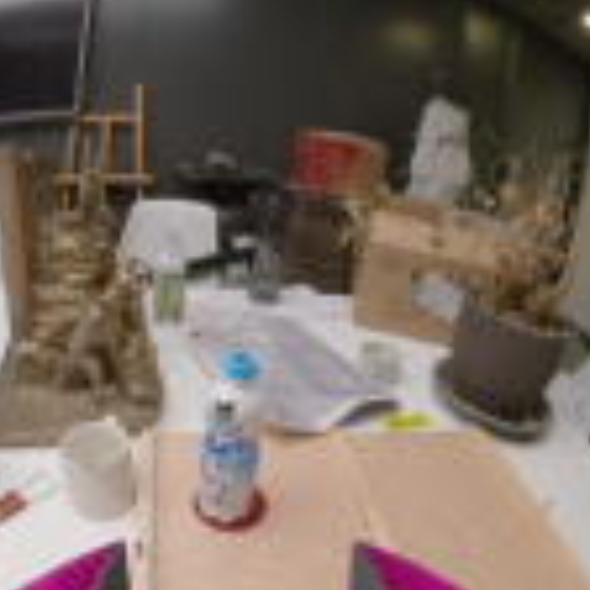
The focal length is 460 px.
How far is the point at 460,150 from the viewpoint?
7.894ft

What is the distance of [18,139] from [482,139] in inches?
123.46

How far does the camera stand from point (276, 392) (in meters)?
0.755

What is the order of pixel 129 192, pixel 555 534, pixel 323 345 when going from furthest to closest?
pixel 129 192, pixel 323 345, pixel 555 534

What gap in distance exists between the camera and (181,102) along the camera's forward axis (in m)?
2.367

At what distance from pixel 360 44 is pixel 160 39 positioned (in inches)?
46.44

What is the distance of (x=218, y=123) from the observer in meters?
2.471

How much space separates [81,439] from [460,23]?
337.2 centimetres

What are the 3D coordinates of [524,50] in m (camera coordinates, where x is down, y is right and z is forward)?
(-2.173, 1.975, 3.090)

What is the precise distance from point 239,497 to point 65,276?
449mm

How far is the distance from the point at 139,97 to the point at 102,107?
0.223 metres

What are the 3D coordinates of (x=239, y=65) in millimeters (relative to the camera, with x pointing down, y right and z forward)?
(-1328, -274, 2387)

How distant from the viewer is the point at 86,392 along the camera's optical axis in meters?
0.633

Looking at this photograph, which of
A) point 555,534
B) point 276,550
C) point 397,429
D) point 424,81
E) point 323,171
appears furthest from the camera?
point 424,81

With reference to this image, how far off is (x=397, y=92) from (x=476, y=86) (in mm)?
861

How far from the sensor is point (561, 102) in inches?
131.96

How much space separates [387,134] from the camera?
9.141 feet

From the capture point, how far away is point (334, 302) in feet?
4.033

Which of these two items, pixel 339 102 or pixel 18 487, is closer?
pixel 18 487

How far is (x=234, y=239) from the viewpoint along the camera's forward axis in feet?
7.422

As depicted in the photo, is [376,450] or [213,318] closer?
[376,450]

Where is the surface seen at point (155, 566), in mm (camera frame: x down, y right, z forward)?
(277, -142, 400)
